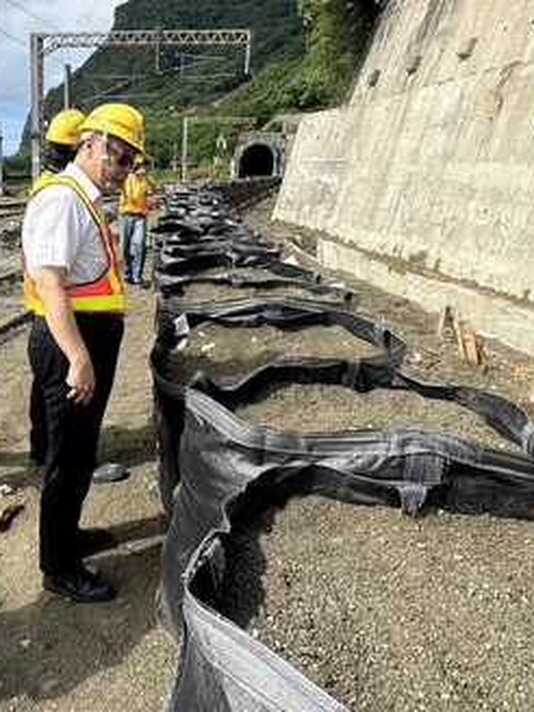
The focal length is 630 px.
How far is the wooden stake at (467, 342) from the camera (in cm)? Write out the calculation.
Endpoints: (463, 321), (472, 365)
Actual size ≈ 39.7 cm
Size in pixels = sqrt((472 - 463)^2 + (365 - 321)^2) = 45 px
Distance from the camera = focal length * actual size / size in pixels = 630 * 39.7 / 45 = 555.8 cm
